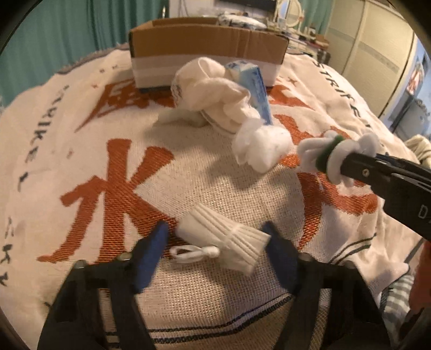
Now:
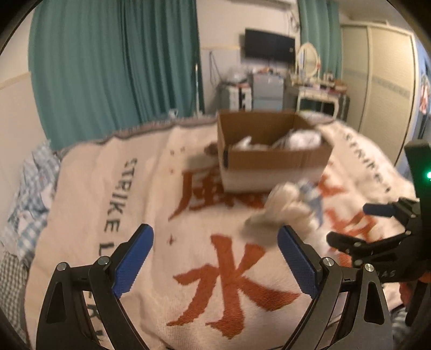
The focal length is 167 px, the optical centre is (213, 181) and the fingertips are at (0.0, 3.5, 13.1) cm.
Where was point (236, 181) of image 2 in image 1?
[148, 73]
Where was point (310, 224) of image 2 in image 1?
[244, 110]
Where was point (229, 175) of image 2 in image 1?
[138, 66]
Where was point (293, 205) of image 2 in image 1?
[211, 78]
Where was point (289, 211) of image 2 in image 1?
[204, 87]
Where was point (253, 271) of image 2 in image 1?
[148, 184]
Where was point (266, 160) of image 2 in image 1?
[185, 41]
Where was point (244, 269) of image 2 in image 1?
[138, 181]
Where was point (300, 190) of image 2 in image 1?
[227, 66]
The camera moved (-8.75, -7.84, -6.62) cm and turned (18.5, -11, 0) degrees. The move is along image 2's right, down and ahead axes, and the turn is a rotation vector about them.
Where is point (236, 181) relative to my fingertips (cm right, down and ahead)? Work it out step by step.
Same point in image 1: (148, 73)
Lens distortion: too large to triangulate
Estimated depth ≈ 28.2 cm
Right of the camera = (x - centre x) × depth / focal length = (236 - 213) × 28.2 / 167 = 3.9 cm
Down from the camera = (y - centre y) × depth / focal length = (181 - 181) × 28.2 / 167 = 0.0 cm
From the fingertips = (right, down, depth) - fingertips = (3.9, 0.0, 28.2) - (0.0, 3.5, 13.1) = (3.9, -3.5, 15.1) cm
Is that point where the fingertips would close? no
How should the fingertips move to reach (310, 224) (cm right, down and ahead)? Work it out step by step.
Same point in image 1: (244, 110)
Lens distortion: too large to triangulate
Estimated depth ≈ 20.5 cm
Right of the camera ≈ 13.9 cm
Down from the camera ≈ 6.3 cm
From the fingertips = (right, down, depth) - fingertips = (13.9, 6.3, 20.5) - (0.0, 3.5, 13.1) = (13.9, 2.8, 7.4) cm
Is that point where the fingertips would close? no
